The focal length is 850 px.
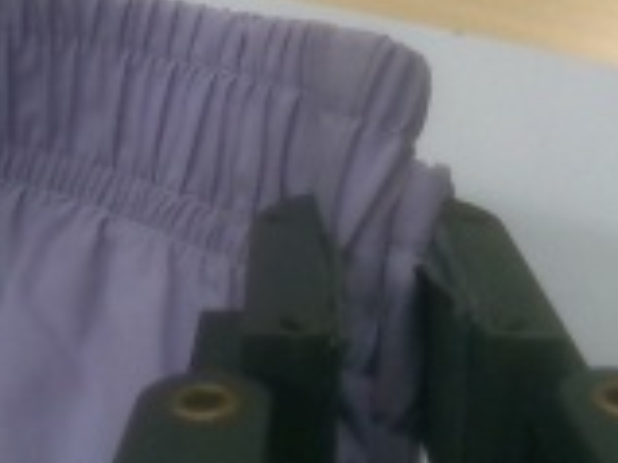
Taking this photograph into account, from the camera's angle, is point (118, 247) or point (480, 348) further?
point (118, 247)

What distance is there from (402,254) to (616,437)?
3.5 centimetres

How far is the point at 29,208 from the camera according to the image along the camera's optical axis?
0.128 metres

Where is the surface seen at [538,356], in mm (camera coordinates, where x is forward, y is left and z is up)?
(75, -20, -11)

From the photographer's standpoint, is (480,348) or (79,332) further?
(79,332)

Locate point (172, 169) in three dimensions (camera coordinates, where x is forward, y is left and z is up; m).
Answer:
(0.117, 0.019, 0.009)

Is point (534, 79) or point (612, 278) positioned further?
point (534, 79)

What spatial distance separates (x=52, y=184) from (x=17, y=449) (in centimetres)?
3.9

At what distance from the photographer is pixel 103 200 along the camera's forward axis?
0.412ft

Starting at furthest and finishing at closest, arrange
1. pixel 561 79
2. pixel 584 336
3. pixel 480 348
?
pixel 561 79 → pixel 584 336 → pixel 480 348

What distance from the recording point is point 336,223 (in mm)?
97

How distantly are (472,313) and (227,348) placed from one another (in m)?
0.023

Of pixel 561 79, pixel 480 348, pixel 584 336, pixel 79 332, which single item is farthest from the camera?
pixel 561 79

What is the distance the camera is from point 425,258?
9.3cm

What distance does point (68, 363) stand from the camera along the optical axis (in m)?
0.119

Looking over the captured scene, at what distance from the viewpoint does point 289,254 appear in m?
0.088

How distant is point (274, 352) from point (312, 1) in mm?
327

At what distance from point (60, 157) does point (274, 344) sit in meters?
0.065

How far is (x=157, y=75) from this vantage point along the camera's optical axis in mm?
116

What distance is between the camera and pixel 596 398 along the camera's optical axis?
7.0 cm

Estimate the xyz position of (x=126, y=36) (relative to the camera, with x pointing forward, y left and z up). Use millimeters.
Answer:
(117, 25, 27)

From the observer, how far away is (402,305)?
0.093 metres

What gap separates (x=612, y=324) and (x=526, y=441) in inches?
6.56
